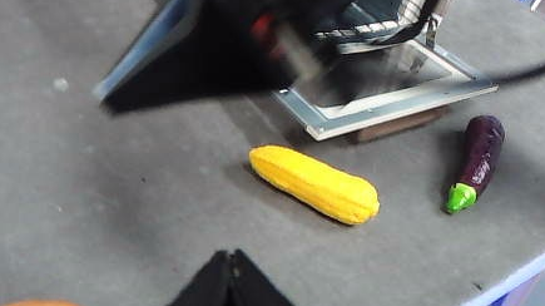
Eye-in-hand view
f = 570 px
| the yellow ridged cob seen at column 337, row 193 depth from viewpoint | 53.2 centimetres. |
| the eggplant seen at column 485, row 134 distance from lens | 64.6 centimetres. |
| length estimate for the yellow ridged cob seen at column 337, row 193 | 13.3 centimetres. |
| object width the yellow ridged cob seen at column 337, row 193 | 4.2 centimetres. |
